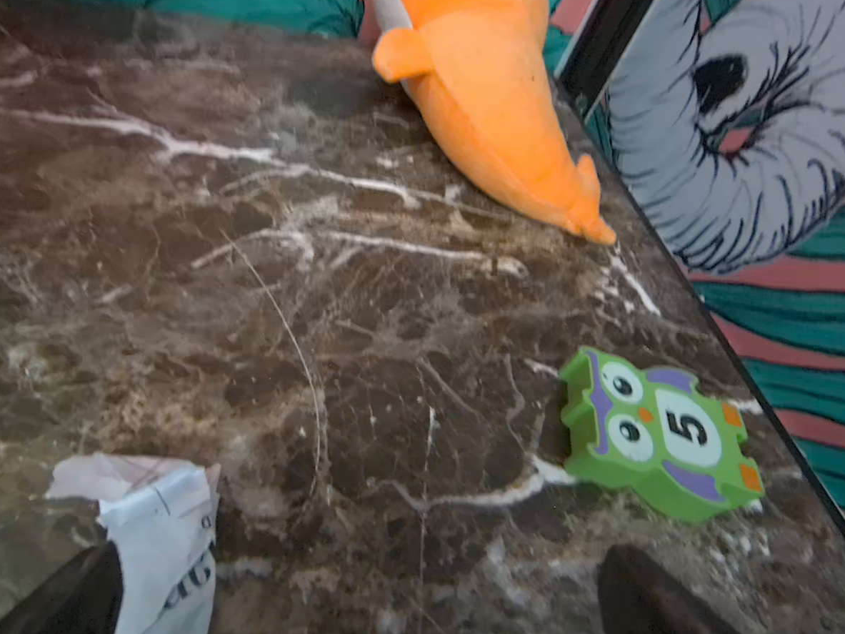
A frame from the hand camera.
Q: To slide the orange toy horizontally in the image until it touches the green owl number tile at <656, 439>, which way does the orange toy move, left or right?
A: right
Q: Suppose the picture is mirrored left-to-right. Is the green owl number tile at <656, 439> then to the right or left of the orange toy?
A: left
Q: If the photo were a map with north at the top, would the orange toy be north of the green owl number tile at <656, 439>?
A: yes
